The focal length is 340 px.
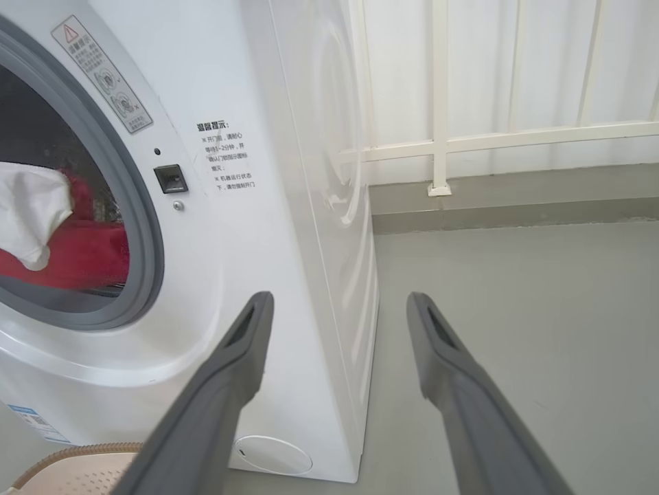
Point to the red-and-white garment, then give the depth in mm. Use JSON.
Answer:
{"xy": [1, 200], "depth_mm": 273}

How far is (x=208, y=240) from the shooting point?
0.28m

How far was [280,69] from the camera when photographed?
21.8 cm

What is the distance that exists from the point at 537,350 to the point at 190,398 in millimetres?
681

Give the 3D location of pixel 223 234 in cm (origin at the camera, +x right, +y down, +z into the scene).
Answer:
(-8.0, -1.0, 25.1)

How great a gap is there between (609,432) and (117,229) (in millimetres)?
680

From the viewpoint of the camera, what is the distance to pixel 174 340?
0.36 metres

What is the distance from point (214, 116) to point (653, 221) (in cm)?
113.1

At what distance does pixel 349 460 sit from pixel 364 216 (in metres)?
0.34

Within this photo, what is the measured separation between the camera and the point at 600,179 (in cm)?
97.1

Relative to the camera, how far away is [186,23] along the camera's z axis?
7.09 inches

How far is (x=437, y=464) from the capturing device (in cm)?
46.2

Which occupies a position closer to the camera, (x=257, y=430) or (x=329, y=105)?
(x=329, y=105)

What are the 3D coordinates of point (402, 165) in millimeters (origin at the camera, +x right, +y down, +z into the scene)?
(222, -252, 1028)

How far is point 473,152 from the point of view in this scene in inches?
41.25

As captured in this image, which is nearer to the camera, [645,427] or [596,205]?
[645,427]

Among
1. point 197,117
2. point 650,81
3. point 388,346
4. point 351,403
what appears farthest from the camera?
point 650,81

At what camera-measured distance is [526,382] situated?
1.791 ft
